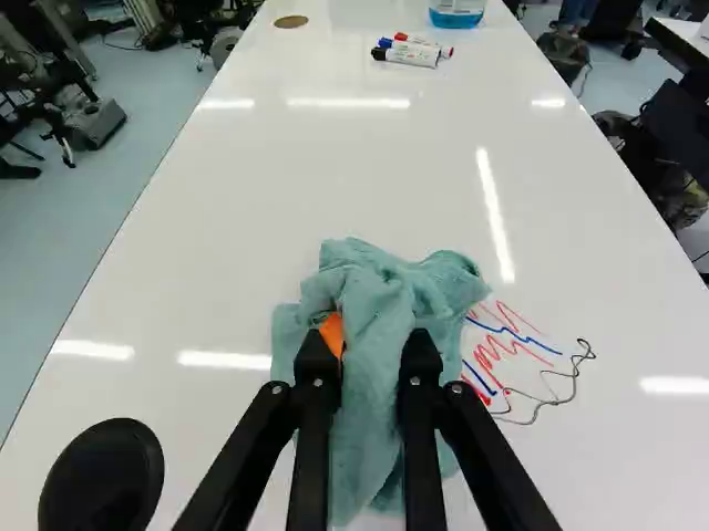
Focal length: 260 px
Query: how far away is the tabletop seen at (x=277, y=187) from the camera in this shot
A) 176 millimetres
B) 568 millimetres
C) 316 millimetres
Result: C)
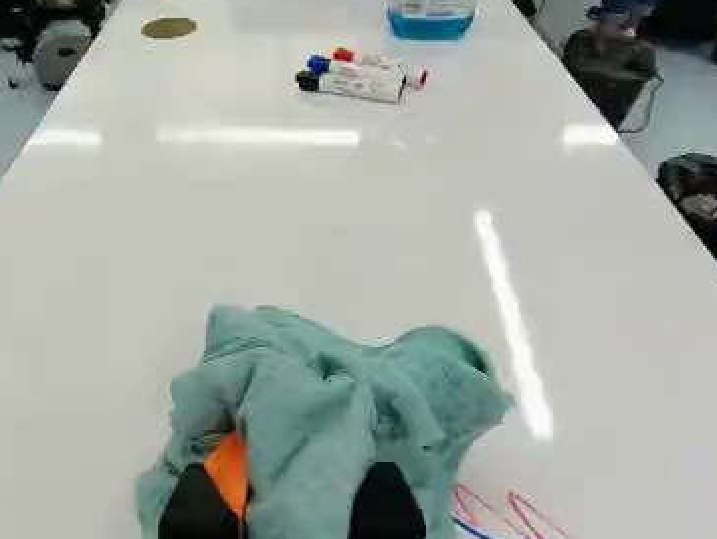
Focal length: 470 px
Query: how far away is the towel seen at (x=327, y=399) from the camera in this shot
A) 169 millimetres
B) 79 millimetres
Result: A)
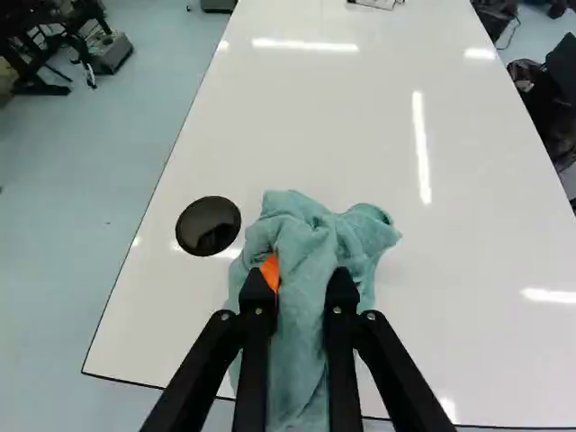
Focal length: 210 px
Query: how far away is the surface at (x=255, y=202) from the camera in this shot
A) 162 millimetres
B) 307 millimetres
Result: B)
